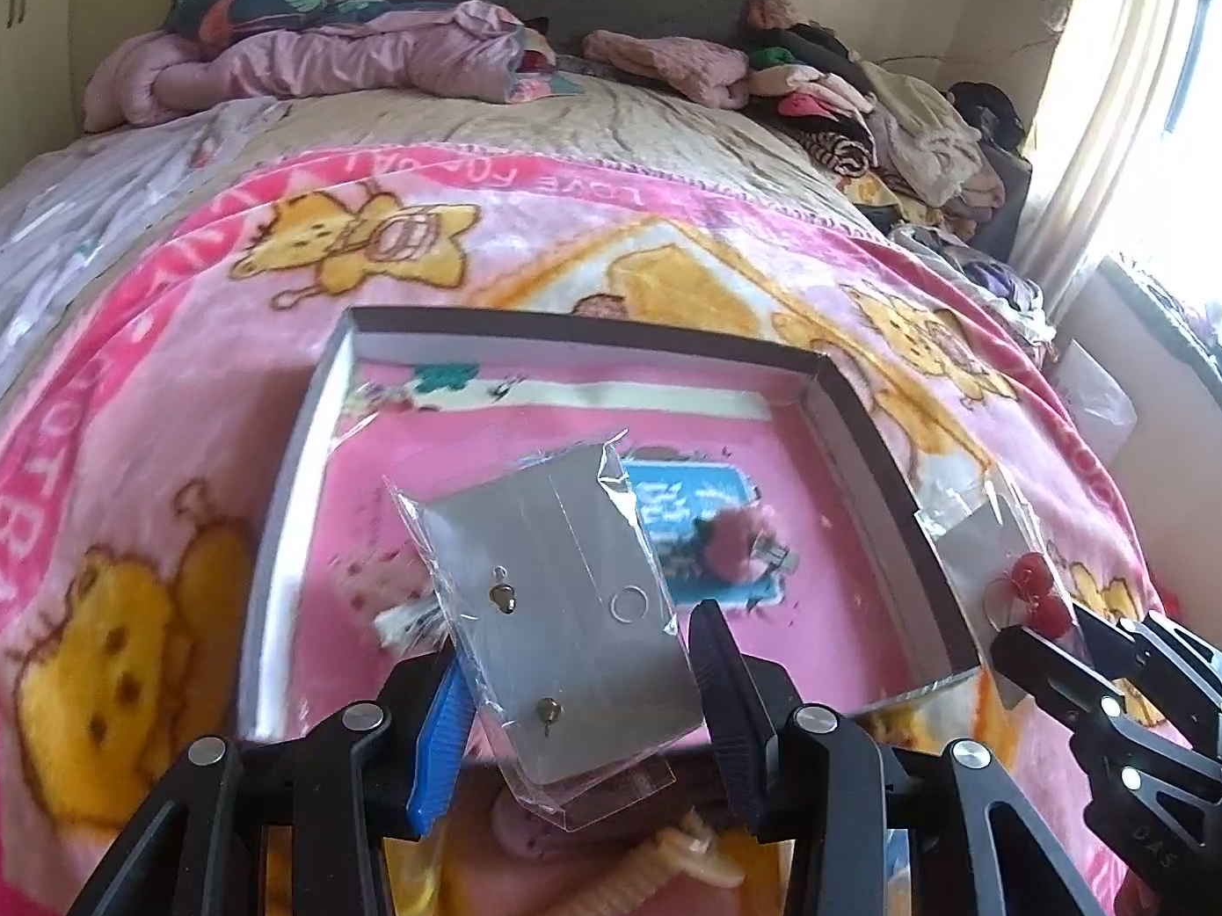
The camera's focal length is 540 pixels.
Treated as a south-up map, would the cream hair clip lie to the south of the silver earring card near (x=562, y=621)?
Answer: No
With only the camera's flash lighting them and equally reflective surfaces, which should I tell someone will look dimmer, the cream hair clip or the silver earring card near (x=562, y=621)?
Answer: The cream hair clip
